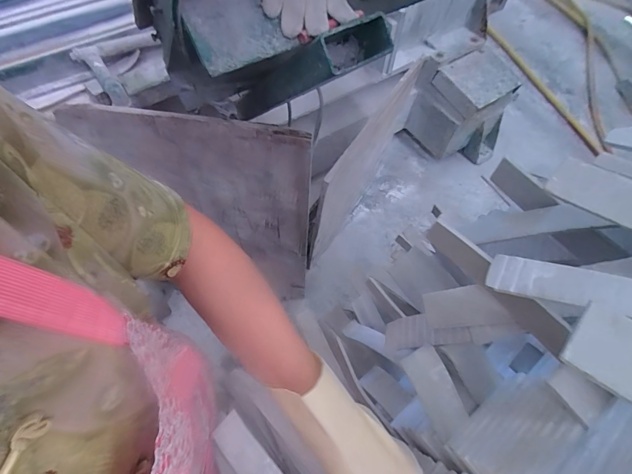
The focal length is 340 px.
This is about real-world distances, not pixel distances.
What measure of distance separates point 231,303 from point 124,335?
0.102m

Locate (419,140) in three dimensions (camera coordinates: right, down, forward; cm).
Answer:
(49.0, -45.7, 162.4)

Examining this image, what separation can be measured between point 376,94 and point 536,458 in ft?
4.286

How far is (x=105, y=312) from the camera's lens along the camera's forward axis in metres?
0.181

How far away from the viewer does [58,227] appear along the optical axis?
0.591 ft

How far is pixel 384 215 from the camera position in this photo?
4.890ft

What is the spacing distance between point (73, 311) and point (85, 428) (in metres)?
0.057

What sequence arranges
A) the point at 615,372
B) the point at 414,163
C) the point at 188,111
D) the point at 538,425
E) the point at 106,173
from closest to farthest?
the point at 615,372
the point at 106,173
the point at 538,425
the point at 188,111
the point at 414,163

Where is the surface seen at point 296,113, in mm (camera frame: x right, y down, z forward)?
(-64, -410, 1136)

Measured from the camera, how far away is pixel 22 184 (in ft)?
0.539

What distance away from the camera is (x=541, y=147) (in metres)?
1.872

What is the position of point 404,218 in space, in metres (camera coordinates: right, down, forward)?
(0.382, -0.082, 1.481)

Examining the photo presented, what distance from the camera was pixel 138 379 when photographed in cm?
18.7

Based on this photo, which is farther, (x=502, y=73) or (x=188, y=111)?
(x=502, y=73)

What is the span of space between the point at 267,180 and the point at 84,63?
0.442m

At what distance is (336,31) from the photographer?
43.0cm

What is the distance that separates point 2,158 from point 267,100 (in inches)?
21.64

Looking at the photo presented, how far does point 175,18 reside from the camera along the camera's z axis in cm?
37.9

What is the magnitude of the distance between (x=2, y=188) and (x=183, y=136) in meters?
0.563

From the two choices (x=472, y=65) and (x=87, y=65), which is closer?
(x=87, y=65)

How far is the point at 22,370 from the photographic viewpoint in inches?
5.68

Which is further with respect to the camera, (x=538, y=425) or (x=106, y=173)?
(x=538, y=425)

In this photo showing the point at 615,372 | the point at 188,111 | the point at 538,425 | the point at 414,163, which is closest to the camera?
the point at 615,372
